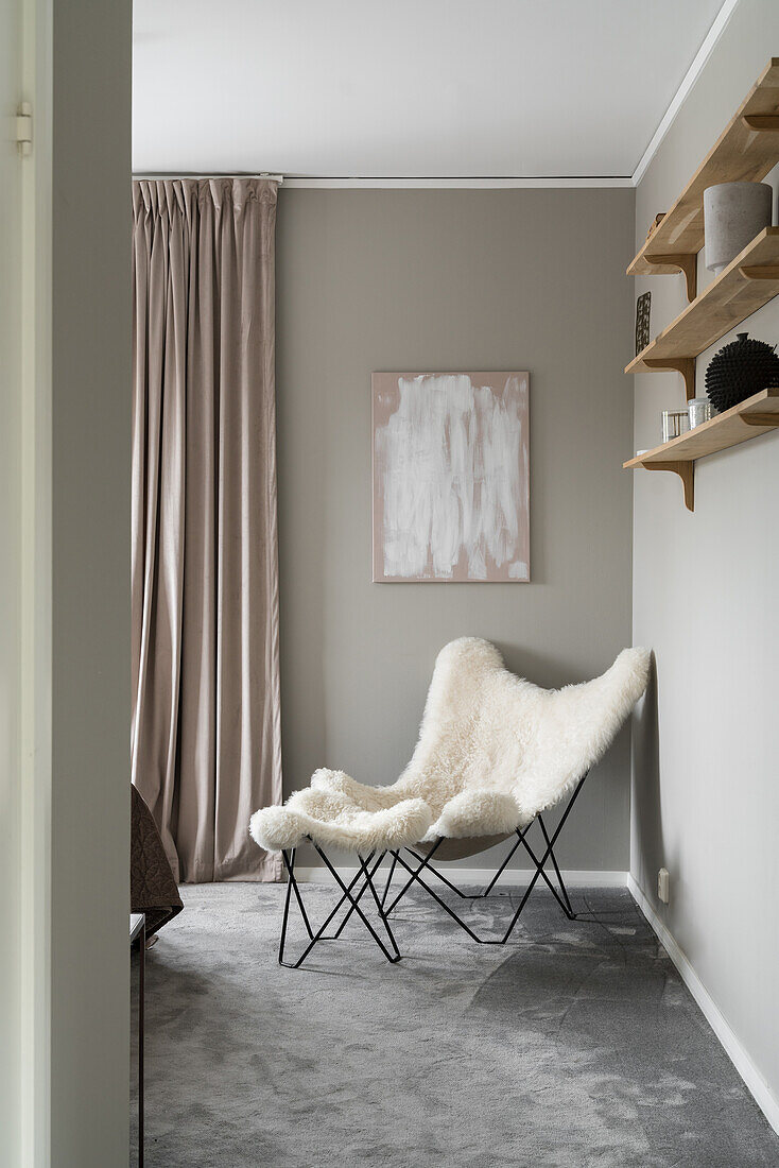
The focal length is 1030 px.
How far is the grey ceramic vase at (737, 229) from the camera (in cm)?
232.4
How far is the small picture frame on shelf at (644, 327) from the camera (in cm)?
380.1
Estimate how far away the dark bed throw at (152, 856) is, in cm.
244.5
